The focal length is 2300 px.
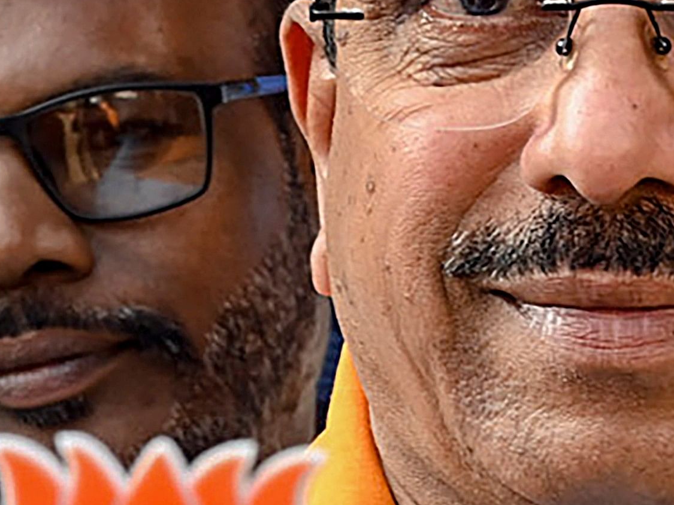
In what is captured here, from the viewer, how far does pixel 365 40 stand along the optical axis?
6.10ft

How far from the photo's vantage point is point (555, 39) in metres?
1.74

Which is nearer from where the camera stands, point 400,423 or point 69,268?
point 400,423

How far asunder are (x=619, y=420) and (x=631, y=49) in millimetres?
274

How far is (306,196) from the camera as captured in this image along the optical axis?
2.61 m

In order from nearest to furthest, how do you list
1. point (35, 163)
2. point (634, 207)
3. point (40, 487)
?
point (40, 487) → point (634, 207) → point (35, 163)

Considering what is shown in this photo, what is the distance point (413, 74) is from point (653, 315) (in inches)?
11.1

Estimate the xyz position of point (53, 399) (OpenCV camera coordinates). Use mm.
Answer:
(-291, 151, 2389)

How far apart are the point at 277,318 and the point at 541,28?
0.87 metres

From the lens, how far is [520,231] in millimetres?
1701

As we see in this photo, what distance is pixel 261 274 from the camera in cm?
253

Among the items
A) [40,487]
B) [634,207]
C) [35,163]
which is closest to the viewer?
[40,487]

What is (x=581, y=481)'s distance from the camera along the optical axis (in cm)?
168

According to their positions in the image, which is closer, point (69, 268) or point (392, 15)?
point (392, 15)

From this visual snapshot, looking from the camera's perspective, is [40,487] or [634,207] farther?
[634,207]

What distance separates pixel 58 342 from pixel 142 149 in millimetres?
220

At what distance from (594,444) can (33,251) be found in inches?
33.3

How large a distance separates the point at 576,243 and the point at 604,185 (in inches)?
2.3

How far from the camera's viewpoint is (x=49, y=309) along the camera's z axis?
2.37 meters

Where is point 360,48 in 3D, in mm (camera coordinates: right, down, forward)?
(19, -165, 1864)

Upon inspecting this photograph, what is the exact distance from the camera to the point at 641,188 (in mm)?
1672

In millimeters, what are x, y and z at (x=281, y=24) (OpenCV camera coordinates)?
(-51, -212, 2148)

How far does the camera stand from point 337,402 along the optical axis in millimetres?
1992
